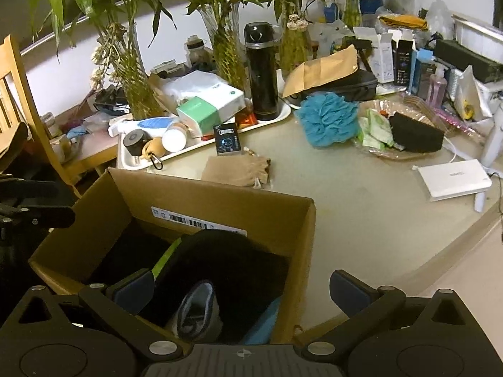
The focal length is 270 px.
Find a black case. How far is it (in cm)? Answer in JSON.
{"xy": [357, 87], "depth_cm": 55.1}
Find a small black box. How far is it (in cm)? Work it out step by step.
Position in the image: (227, 144)
Opposite edges: (215, 140), (238, 137)
Span in the image = sqrt((238 - 215)**2 + (140 - 137)**2) = 23 px
Real span ~ 4.7 cm
Depth = focal length * real span / span in the image = 270 * 4.7 / 23 = 55.2 cm
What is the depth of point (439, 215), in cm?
37.3
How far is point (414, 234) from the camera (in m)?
0.36
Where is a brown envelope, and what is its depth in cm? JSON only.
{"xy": [315, 72], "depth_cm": 55.2}
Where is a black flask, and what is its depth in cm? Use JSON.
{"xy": [259, 33], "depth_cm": 46.0}
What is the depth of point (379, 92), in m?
0.64
